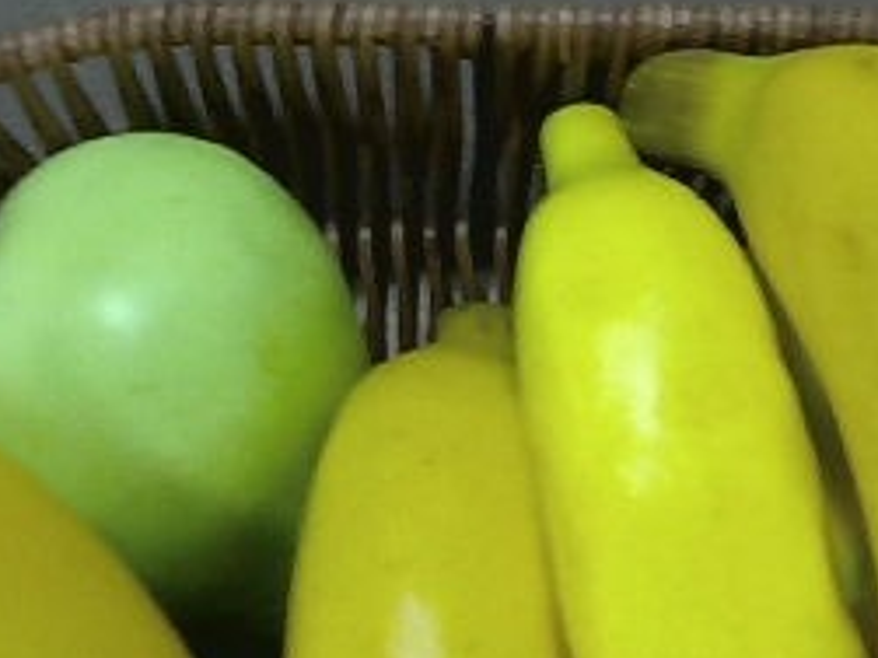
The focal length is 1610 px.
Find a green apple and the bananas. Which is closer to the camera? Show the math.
Green apple: at (138, 334), depth ≈ 19.3 cm
Bananas: at (683, 561), depth ≈ 13.6 cm
Comparison: 13.6 < 19.3
Answer: bananas
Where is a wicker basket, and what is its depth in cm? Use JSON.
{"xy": [281, 57], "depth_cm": 24.2}
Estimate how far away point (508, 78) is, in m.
0.238
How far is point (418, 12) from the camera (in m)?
0.235
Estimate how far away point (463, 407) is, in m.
0.153
